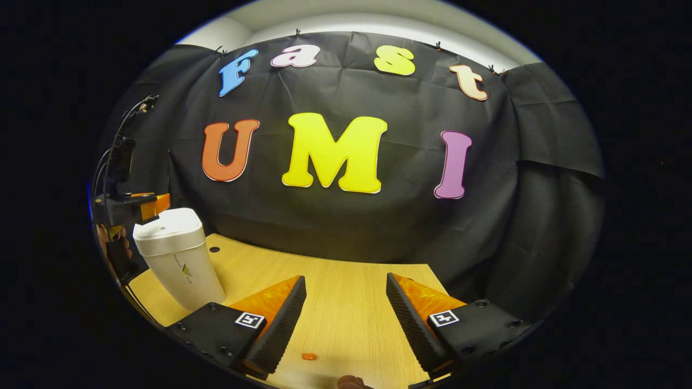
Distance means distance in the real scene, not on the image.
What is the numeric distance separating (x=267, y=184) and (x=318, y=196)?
207 millimetres

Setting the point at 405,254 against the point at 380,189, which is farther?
the point at 405,254

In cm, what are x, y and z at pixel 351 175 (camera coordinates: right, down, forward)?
(1.5, -9.6, 60.6)

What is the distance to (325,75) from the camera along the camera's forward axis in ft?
1.877

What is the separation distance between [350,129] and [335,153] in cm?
11.8

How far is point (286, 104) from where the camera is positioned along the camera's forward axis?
569 millimetres

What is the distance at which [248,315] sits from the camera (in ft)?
0.207

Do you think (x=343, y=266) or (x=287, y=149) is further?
(x=343, y=266)

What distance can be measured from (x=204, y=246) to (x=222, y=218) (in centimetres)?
44.1

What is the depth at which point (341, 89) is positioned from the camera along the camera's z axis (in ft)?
1.895

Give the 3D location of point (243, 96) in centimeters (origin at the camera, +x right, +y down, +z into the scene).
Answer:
(-45.8, -51.6, 52.4)

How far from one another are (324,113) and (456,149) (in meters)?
0.559

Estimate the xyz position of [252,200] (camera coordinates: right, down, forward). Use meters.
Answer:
(-0.377, 0.004, 0.615)

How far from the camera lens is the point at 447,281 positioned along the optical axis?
675 mm

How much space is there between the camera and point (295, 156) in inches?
23.34

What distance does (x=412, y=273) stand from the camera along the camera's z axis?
2.047 ft

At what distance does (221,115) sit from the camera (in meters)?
0.530

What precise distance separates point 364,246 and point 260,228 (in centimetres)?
43.9

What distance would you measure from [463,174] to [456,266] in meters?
0.491

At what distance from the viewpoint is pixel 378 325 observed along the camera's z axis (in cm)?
35.6
